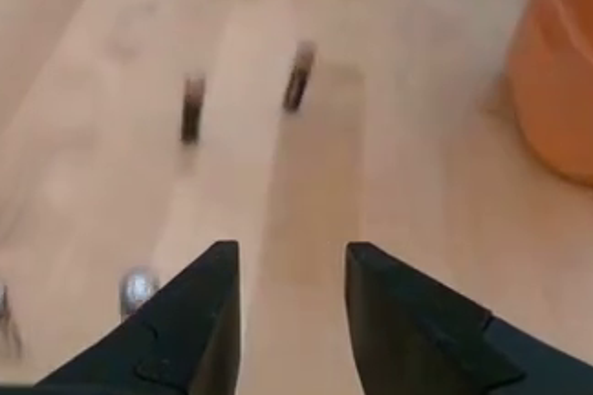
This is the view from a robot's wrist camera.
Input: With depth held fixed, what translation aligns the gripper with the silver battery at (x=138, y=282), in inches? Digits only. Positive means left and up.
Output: (1.8, -2.1)
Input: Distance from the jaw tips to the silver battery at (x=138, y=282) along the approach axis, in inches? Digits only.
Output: 3.2
